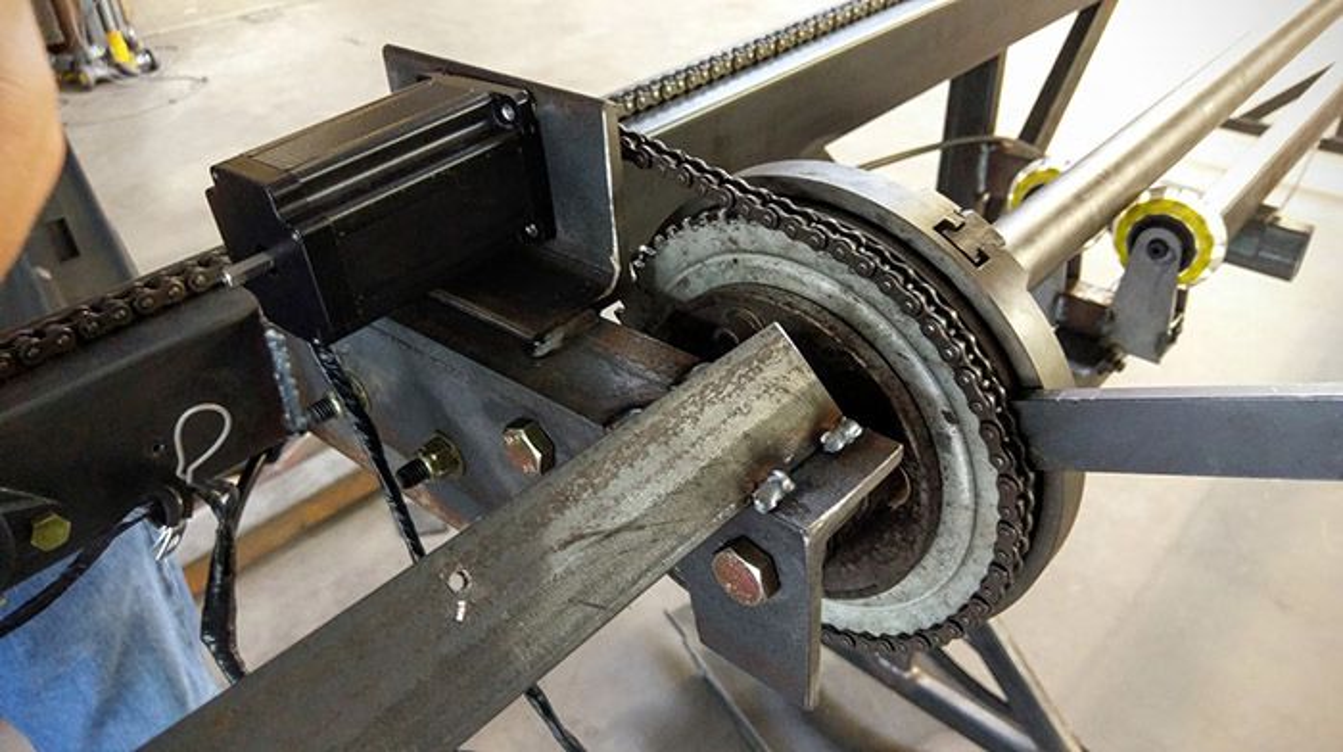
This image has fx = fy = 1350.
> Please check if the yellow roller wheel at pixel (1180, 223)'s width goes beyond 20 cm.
no
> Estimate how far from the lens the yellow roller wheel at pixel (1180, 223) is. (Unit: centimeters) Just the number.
91.5
